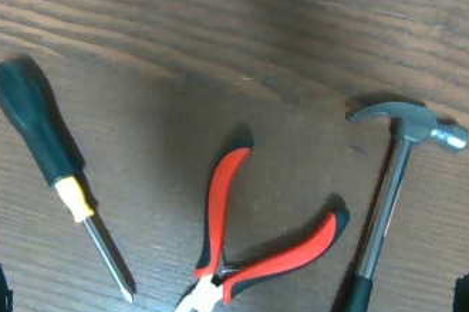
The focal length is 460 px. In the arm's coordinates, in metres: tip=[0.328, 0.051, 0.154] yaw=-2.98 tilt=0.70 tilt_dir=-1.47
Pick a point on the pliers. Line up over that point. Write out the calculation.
Pliers: pixel (218, 285)
Going straight down, the gripper lands at: (216, 262)
Error right in the image ≈ 0.001 m
Error up in the image ≈ -0.012 m
Image right, in the arm's axes = (cos(yaw), sin(yaw)) = (cos(-2.98), sin(-2.98)) = (-0.987, -0.161)
Image up, in the arm's axes = (-sin(yaw), cos(yaw)) = (0.161, -0.987)
Move = error right * image right + error up * image up = 0.001 * (-0.987, -0.161) + (-0.012) * (0.161, -0.987) = (-0.003, 0.012) m
New position = tip + move = (0.328, 0.051) + (-0.003, 0.012) = (0.325, 0.063) m
Distance to move = sqrt((-0.003)^2 + 0.012^2) = 0.012 m
Already lined up (within 0.02 m)? 0.012 < 0.02, so yes
